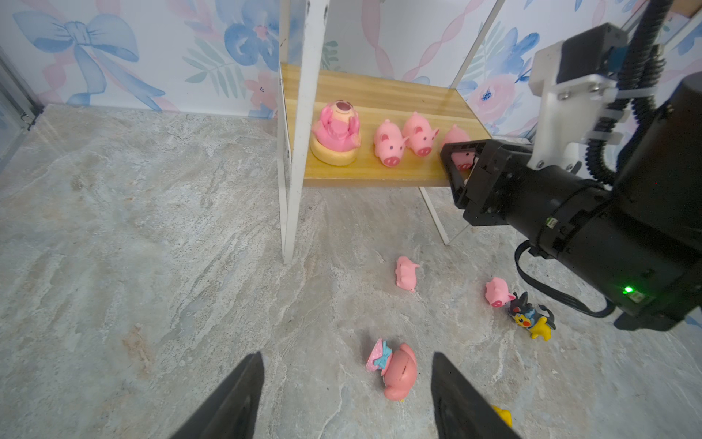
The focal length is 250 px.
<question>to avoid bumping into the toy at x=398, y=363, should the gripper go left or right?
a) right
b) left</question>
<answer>b</answer>
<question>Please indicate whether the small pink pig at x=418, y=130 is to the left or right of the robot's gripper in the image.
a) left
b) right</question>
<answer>b</answer>
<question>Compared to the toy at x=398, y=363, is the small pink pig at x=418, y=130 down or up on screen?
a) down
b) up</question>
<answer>b</answer>
